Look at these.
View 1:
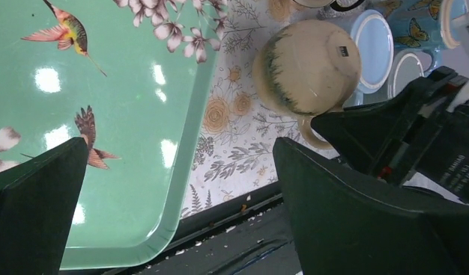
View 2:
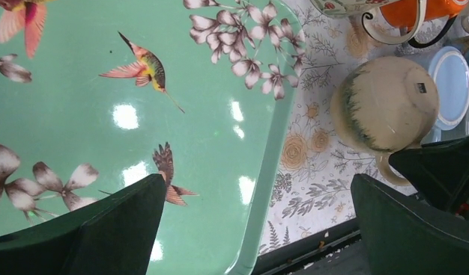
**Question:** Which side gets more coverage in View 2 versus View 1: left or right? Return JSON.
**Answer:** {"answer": "left"}

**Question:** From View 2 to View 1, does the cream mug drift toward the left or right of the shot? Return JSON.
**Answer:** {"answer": "left"}

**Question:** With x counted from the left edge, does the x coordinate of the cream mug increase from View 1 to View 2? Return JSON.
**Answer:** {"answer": "yes"}

